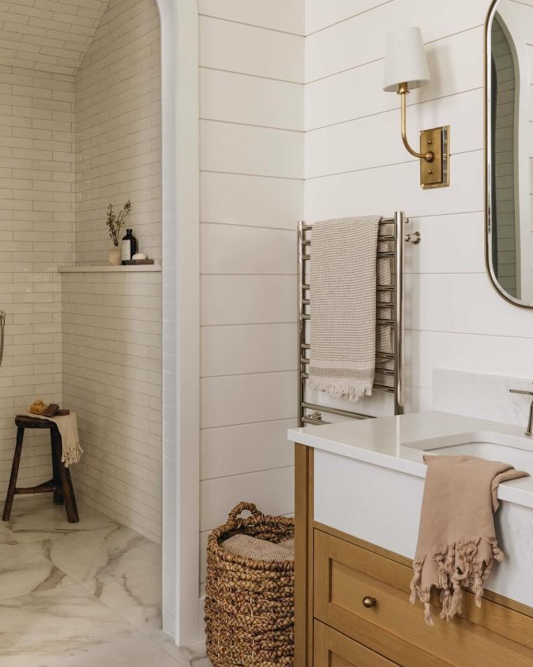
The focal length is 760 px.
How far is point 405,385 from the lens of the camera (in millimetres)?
2409

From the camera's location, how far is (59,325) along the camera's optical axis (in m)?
4.15

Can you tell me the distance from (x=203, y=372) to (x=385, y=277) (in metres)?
0.68

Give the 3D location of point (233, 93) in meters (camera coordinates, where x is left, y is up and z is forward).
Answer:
(0.11, 0.83, 2.59)

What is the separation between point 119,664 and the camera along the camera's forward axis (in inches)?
94.3

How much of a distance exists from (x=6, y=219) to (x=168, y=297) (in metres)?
1.89

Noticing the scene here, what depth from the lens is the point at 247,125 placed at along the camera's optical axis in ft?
8.63

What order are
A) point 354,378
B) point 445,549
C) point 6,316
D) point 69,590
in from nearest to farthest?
point 445,549 < point 354,378 < point 69,590 < point 6,316

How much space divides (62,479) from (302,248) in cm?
179

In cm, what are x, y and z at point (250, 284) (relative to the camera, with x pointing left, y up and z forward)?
(6, 17, 266)

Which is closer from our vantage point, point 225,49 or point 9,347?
point 225,49

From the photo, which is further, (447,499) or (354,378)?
(354,378)

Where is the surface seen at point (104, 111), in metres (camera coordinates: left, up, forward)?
(0.83, 1.14, 3.85)

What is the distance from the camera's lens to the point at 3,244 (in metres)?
4.00

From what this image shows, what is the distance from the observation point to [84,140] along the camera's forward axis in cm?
406

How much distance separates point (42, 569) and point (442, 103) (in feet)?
7.83

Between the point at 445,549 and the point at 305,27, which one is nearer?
the point at 445,549

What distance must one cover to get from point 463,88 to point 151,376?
1790 mm

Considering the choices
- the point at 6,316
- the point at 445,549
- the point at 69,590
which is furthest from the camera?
the point at 6,316

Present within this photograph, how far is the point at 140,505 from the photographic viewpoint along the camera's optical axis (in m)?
3.44

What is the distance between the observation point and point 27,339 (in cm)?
407

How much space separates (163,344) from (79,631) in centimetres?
103

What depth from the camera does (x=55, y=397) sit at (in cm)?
415
